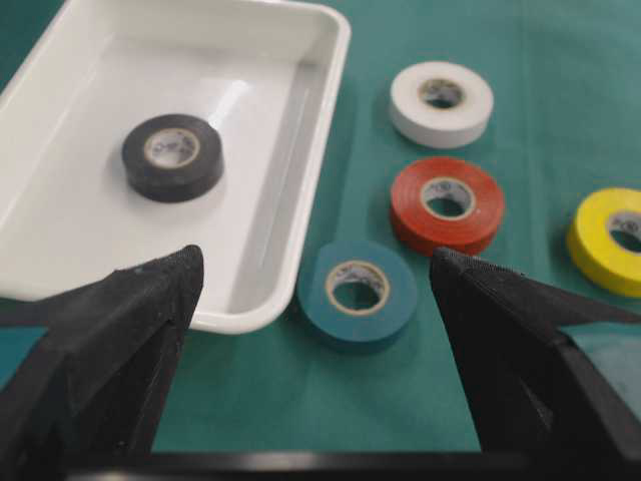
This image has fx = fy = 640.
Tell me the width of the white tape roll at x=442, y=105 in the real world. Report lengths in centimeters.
around 7.4 centimeters
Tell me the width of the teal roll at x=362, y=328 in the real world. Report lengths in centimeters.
around 6.7 centimeters
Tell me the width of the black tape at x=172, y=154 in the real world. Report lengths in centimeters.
around 6.4 centimeters
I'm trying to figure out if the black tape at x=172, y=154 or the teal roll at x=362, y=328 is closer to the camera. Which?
the teal roll
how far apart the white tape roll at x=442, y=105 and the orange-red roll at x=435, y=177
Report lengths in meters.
around 0.089 meters
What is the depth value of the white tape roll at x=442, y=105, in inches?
around 19.2 inches
